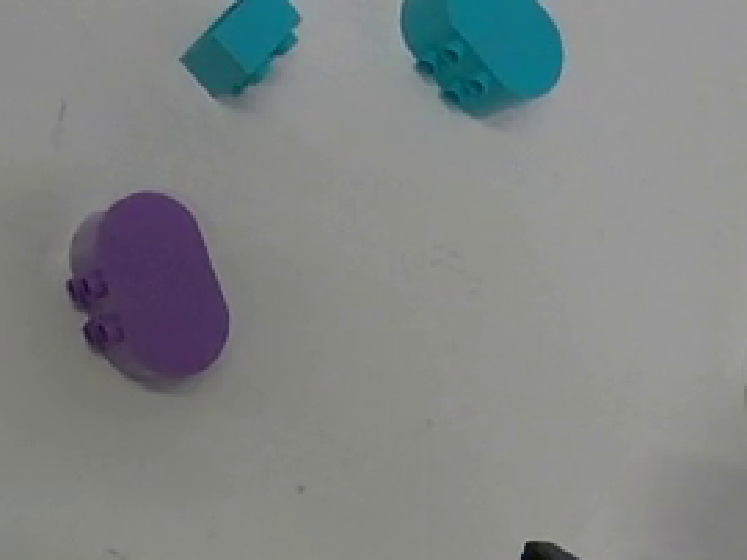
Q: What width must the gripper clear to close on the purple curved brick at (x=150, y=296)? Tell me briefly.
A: My estimate is 45 millimetres.
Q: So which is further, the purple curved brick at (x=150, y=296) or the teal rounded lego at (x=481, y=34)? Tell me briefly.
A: The teal rounded lego, it's more distant.
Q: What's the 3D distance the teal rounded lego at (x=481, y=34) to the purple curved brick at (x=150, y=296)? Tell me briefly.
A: Around 170 millimetres, point to point.
